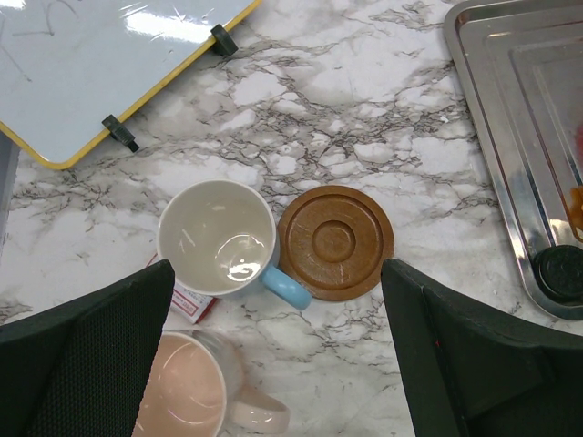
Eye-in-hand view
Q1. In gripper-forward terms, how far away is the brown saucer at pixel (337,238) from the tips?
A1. ~4.8 in

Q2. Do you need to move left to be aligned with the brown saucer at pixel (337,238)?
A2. no

